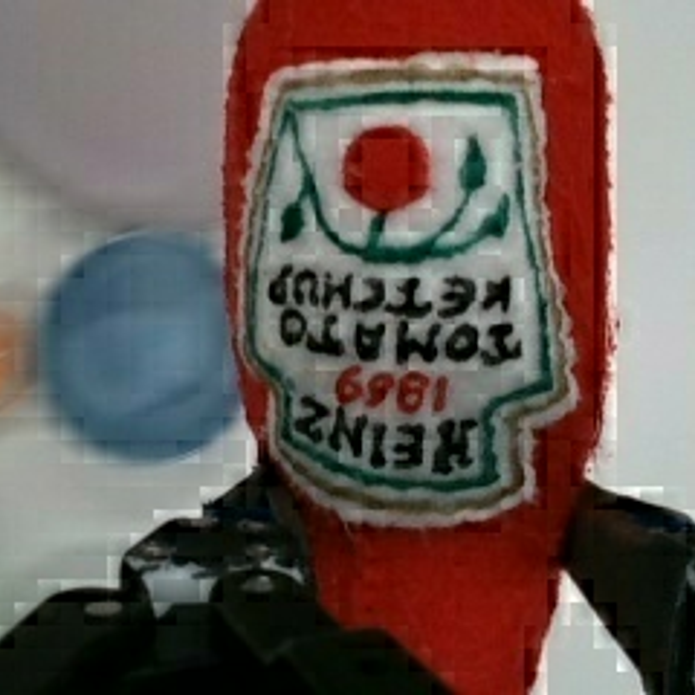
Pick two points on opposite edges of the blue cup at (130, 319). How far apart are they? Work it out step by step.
Physical span ≈ 11.1 cm
Edge pixels: (119, 238), (150, 459)
Span in the image = √((150 - 119)² + (459 - 238)²) = 223 px
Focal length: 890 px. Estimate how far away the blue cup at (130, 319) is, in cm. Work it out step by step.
Distance from the camera = focal length · physical span / span in the image = 890 · 11.1 / 223 = 44.3 cm
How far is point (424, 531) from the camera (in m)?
0.136
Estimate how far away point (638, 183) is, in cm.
43.3
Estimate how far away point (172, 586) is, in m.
0.111
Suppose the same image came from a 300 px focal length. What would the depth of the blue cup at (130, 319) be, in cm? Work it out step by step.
Distance from the camera = focal length · physical span / span in the image = 300 · 11.1 / 223 = 14.9 cm
